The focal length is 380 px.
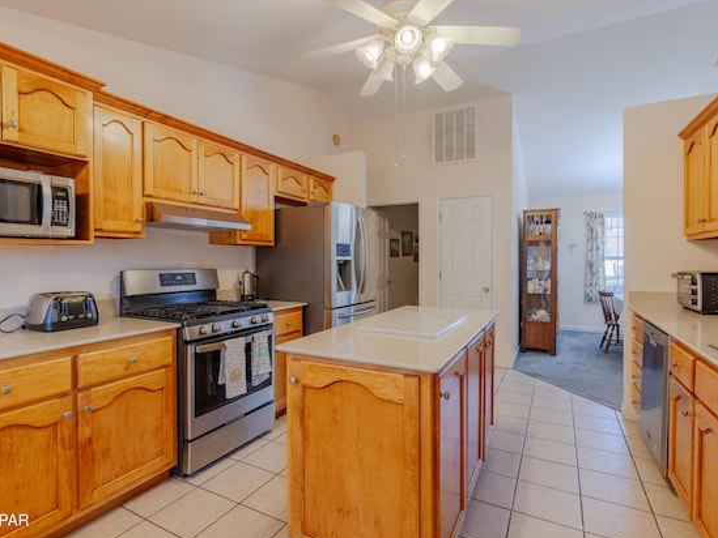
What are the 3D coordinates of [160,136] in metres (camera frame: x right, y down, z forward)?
(-1.31, -0.87, 2.44)

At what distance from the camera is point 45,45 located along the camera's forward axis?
214 centimetres

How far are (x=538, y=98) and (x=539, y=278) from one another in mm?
2457

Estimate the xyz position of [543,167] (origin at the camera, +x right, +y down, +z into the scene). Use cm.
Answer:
(296, -163, 608)

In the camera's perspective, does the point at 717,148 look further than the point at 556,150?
No

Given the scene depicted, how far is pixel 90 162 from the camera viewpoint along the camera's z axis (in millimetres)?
2041

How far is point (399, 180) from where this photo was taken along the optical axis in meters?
5.00

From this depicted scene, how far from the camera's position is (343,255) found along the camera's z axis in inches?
137

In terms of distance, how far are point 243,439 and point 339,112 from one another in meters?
4.08

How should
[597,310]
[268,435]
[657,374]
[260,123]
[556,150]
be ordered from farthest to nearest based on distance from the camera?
[597,310] → [556,150] → [260,123] → [268,435] → [657,374]

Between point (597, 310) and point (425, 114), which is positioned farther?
point (597, 310)

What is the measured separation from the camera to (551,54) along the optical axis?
3.54 m

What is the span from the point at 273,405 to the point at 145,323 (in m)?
1.15

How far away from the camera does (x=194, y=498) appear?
2.05 m

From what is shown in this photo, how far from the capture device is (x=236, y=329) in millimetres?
2493

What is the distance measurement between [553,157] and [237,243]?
16.2 ft

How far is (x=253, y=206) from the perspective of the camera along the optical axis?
3163mm

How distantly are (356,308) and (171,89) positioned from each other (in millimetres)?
2406

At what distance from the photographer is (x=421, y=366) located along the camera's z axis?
1.30m

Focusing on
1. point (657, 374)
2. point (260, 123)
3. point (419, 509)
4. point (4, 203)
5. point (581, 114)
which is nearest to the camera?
point (419, 509)

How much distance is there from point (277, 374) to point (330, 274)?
3.06ft

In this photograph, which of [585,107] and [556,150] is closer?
[585,107]

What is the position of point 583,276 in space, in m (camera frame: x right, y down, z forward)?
(4.10, 0.13, 6.92)
